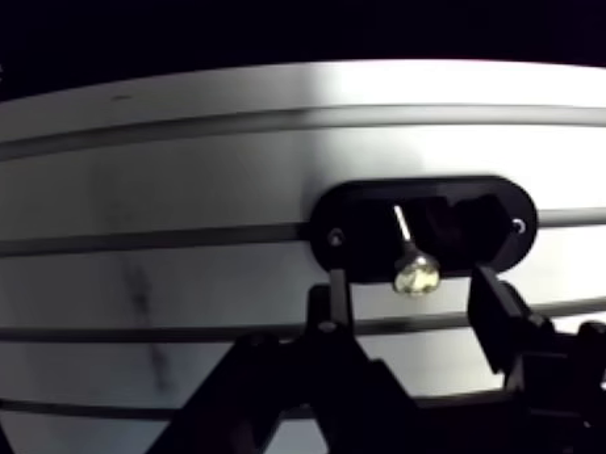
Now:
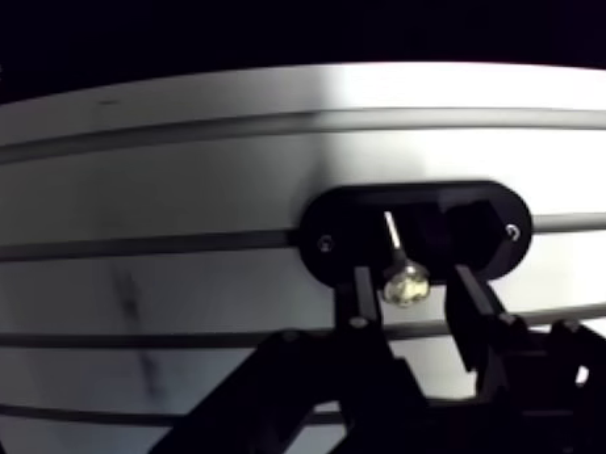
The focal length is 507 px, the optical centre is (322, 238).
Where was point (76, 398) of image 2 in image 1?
[85, 392]
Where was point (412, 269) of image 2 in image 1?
[422, 261]
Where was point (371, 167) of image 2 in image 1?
[378, 162]
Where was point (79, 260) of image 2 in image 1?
[90, 254]
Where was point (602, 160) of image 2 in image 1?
[605, 156]
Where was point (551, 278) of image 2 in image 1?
[555, 272]
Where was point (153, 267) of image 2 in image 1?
[164, 260]
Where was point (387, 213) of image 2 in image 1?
[396, 207]
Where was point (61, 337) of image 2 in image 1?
[70, 332]
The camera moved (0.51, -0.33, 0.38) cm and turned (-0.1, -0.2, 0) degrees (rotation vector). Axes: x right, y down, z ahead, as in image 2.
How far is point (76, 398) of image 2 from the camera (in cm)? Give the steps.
Match in image 1: (85, 392)
Lens distortion: too large to triangulate
Estimated depth ≈ 24.6 cm
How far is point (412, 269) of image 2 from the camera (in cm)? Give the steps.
Match in image 1: (422, 261)
Lens distortion: small
Without the rotation = (422, 261) rotated by (0.1, 0.2, 0) degrees = (424, 260)
Shift in x = 424 - 412 = 12 px
Pixels from centre = 424 - 322 = 102 px
Depth = (focal length × move right - pixels from centre × move ahead) / shift = (507 × 0.51 - 102 × 0.38) / 12 = (258.57 - 38.76) / 12 = 219.81 / 12 = 18.3 cm
